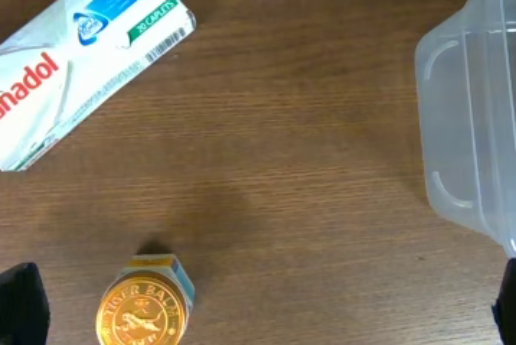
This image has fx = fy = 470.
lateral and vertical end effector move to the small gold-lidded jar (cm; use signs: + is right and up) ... (-5.6, -9.1)
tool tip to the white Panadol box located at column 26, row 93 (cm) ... 18.5
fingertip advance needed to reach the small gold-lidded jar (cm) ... 7.6
